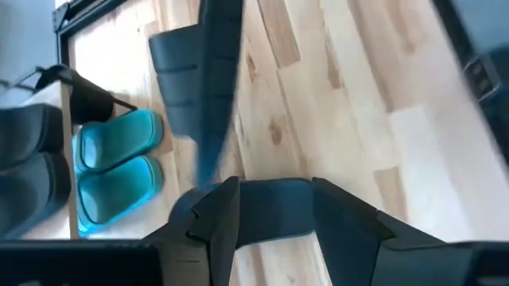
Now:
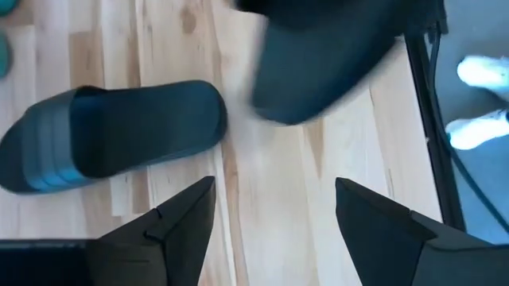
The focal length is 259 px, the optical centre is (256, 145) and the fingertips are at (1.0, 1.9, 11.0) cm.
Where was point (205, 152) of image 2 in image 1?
[304, 236]
